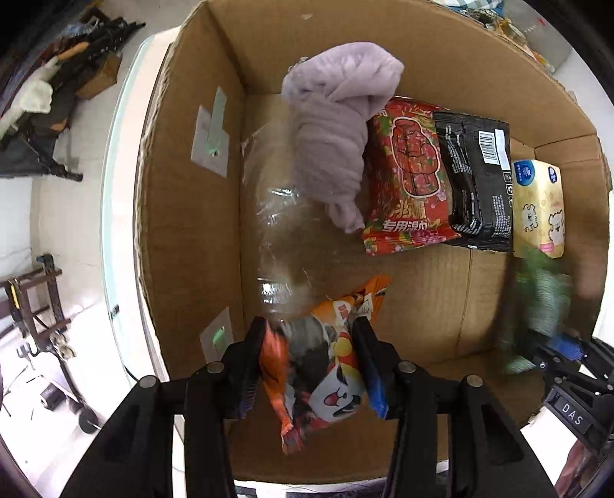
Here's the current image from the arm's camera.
Distance of point (307, 458) from the lens? I need it in centimetres. Just the number.
Answer: 10.2
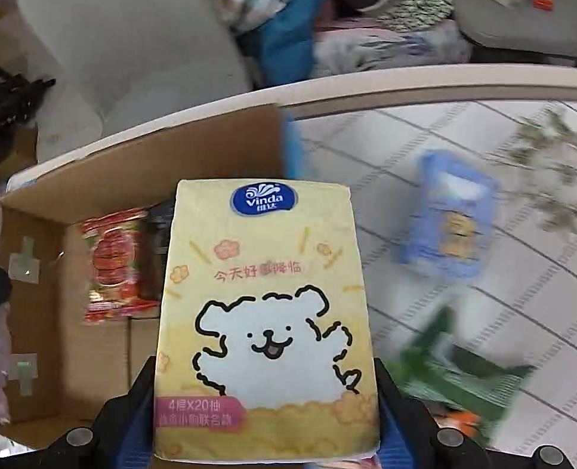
Distance of point (205, 86) from the lens? I need it in centimetres. Just the number.
Answer: 72.8
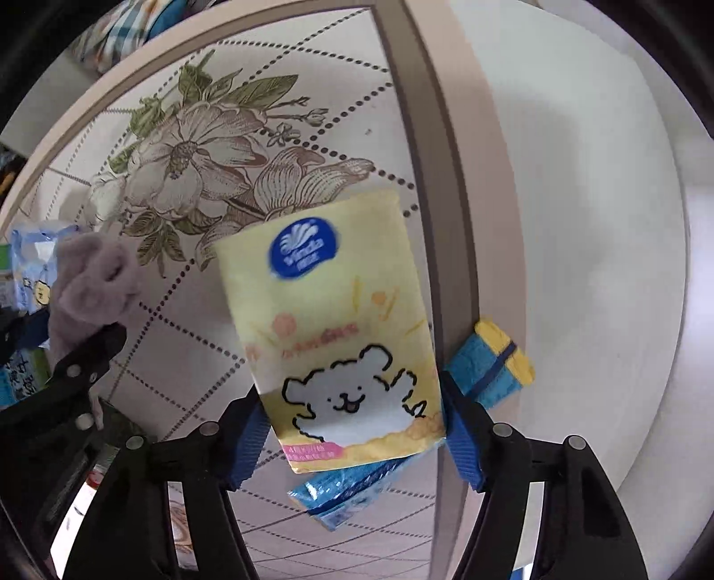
Distance of point (222, 348) from the lens? I need it in centimetres. Just the number.
Answer: 12.5
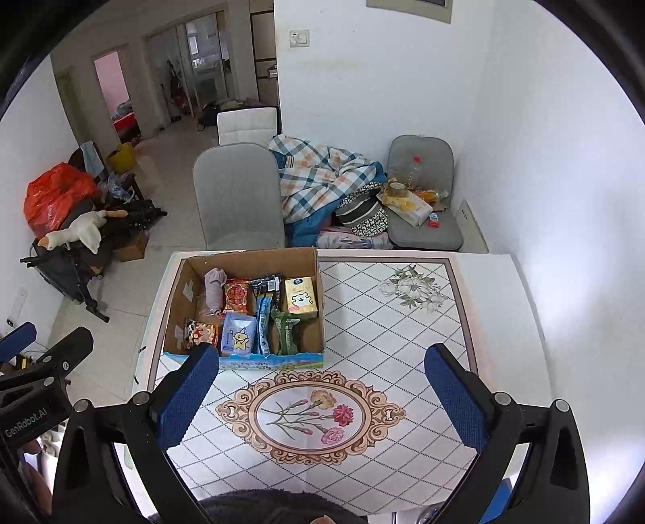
Distance of point (196, 119) from the lens? I need it in centimetres. Just the number.
Answer: 332.0
